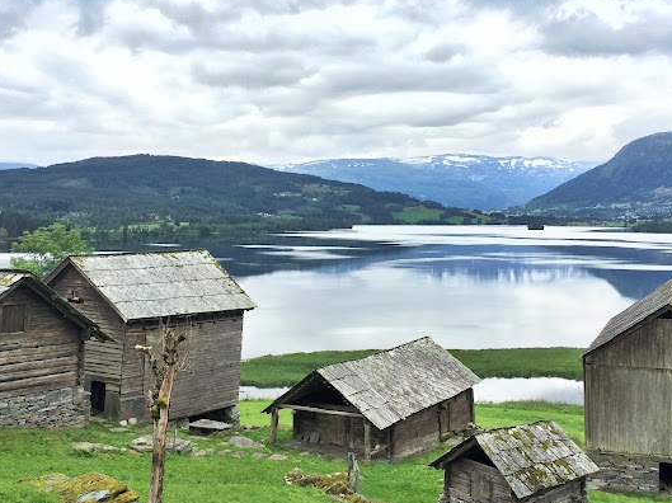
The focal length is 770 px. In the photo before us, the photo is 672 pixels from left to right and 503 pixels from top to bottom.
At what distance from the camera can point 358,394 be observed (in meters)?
38.3

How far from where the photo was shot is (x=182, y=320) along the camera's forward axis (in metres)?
41.9

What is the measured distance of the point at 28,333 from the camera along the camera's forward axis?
33946 mm

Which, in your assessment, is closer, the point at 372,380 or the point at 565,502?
the point at 565,502

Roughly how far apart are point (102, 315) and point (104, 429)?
6.38 m

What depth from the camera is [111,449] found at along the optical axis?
32.3 meters

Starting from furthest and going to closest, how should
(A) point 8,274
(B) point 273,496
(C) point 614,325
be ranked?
(C) point 614,325, (A) point 8,274, (B) point 273,496

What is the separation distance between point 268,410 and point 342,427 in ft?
12.7

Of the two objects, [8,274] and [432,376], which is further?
[432,376]

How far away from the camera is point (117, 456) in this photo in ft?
102

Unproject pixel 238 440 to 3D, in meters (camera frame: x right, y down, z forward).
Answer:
(-4.91, 9.48, 39.21)

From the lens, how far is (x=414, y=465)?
123 feet

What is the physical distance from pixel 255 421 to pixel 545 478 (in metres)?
27.5

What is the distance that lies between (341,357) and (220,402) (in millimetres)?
35822

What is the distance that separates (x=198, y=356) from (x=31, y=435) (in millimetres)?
11777

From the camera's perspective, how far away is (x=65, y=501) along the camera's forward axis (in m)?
19.1

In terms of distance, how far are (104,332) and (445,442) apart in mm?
19342

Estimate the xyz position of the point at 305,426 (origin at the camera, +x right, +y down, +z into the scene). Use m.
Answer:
(-1.59, 9.15, 40.81)

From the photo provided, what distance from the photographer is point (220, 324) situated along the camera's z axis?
44234mm

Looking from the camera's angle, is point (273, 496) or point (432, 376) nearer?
point (273, 496)

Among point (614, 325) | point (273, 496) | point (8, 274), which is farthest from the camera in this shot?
point (614, 325)

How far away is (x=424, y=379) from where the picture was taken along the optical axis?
42.6 metres

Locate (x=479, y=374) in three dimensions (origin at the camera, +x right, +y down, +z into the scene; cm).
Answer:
(1429, 1220, 7707)
